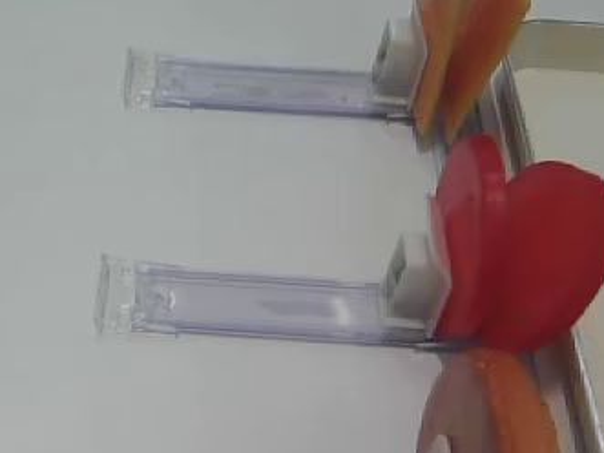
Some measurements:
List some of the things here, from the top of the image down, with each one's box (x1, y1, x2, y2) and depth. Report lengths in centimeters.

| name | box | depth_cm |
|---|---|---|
| clear plastic rail | [124, 49, 409, 121] | 48.9 |
| red heart-shaped object | [431, 135, 507, 338] | 34.7 |
| clear plastic rail | [95, 256, 449, 349] | 40.0 |

